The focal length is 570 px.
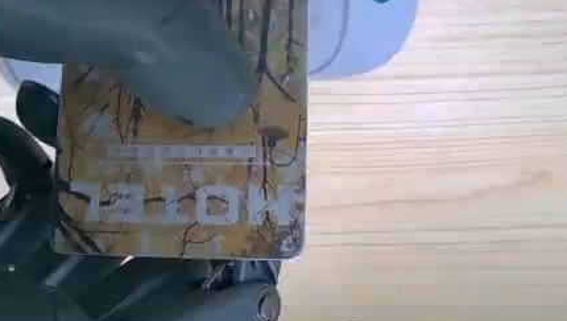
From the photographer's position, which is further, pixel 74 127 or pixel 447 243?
pixel 447 243

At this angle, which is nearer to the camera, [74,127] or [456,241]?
[74,127]

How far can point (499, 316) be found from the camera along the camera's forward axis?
0.33m

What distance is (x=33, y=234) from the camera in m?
0.14

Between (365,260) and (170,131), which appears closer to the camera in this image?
(170,131)

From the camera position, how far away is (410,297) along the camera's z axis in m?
0.32

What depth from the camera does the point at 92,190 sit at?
118 millimetres

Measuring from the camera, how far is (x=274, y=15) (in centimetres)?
12.4

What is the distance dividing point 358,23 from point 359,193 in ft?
0.28

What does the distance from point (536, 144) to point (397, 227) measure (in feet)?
0.23

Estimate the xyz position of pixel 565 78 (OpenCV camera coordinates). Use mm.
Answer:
(101, -29, 216)

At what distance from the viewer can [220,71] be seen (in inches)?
4.03

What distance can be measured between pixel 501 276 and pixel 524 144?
93mm

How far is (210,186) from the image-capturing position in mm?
118

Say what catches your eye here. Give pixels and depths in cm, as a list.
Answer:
- brown-orange printed card (185, 172): 11.8 cm

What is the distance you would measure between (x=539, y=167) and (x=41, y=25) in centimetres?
22.0

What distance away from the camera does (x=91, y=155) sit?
0.12 metres

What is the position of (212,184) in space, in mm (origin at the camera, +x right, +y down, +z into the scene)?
(-15, 5, 118)
